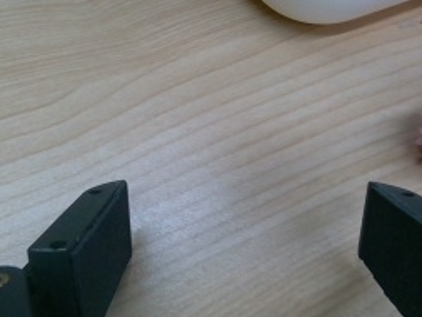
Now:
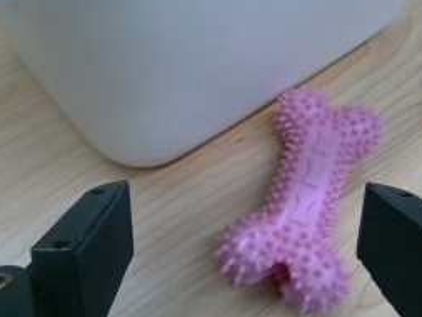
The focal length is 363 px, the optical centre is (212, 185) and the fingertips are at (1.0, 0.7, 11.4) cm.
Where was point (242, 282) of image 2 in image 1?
out of view
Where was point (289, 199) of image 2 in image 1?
out of view
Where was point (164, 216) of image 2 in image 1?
[332, 85]
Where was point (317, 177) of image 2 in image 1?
out of view
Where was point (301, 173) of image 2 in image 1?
out of view
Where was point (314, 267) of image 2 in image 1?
out of view
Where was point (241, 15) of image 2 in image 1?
out of view
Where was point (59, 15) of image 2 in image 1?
out of view
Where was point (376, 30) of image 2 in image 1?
out of view
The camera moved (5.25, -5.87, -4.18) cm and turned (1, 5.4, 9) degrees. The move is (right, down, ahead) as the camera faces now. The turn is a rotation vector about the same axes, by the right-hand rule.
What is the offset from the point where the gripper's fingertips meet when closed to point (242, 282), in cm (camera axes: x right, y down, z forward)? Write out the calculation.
Match in image 1: out of view, so can't triangulate
Depth ≈ 15.9 cm
Right of the camera = (x - centre x) * depth / focal length = (242 - 212) * 15.9 / 363 = 1.3 cm
Down from the camera = (y - centre y) * depth / focal length = (282 - 185) * 15.9 / 363 = 4.2 cm
From the fingertips = (right, down, depth) - fingertips = (1.3, 4.2, 15.9) - (1.0, 0.7, 11.4) = (0.3, 3.5, 4.5) cm
Is that point where the fingertips would close? no
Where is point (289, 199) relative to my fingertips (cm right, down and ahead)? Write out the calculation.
Match in image 1: out of view, so can't triangulate
Depth ≈ 16.6 cm
Right of the camera = (x - centre x) * depth / focal length = (289 - 212) * 16.6 / 363 = 3.5 cm
Down from the camera = (y - centre y) * depth / focal length = (199 - 185) * 16.6 / 363 = 0.6 cm
From the fingertips = (right, down, depth) - fingertips = (3.5, 0.6, 16.6) - (1.0, 0.7, 11.4) = (2.5, -0.1, 5.2) cm
Is that point where the fingertips would close? no
